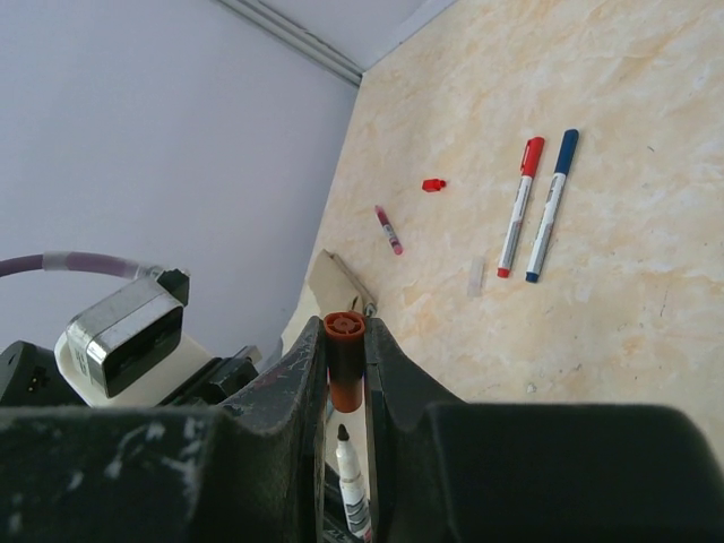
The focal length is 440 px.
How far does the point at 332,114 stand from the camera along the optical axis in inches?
35.92

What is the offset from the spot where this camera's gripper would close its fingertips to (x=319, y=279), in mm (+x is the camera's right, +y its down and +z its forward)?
(-61, -13, 532)

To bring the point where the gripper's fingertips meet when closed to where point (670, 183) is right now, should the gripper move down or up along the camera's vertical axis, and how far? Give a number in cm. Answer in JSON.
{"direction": "up", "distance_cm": 8.5}

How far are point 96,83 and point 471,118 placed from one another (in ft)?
1.936

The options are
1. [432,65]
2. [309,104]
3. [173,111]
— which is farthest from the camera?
[309,104]

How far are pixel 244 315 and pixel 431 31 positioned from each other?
0.574 m

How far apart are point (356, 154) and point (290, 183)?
154 mm

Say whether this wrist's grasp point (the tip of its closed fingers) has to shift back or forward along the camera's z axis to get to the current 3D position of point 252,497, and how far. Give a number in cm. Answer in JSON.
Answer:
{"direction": "back", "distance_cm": 10.2}

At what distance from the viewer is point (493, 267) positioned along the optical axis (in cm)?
43.0

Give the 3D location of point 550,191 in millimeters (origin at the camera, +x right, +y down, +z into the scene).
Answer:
(166, -74, 390)

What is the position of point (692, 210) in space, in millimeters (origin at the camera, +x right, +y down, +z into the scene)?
(222, -43, 294)

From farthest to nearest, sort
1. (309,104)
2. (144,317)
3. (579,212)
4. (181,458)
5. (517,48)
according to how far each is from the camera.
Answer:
1. (309,104)
2. (517,48)
3. (579,212)
4. (144,317)
5. (181,458)

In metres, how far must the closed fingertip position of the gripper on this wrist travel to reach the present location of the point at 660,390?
0.237

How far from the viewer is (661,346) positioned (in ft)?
0.934

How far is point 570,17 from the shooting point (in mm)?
449

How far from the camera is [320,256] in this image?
0.713 metres

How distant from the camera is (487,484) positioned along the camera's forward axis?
0.032 metres

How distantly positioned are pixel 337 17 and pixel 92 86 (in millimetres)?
436

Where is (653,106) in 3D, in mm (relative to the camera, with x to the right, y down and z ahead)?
(228, -131, 342)

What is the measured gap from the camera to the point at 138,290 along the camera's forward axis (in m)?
0.194

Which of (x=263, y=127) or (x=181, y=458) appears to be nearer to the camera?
(x=181, y=458)

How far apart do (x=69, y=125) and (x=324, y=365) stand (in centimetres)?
75.8

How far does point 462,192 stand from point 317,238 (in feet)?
1.210

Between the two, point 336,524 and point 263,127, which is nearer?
point 336,524

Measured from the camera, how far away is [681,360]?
273 millimetres

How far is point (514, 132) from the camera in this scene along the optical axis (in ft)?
1.524
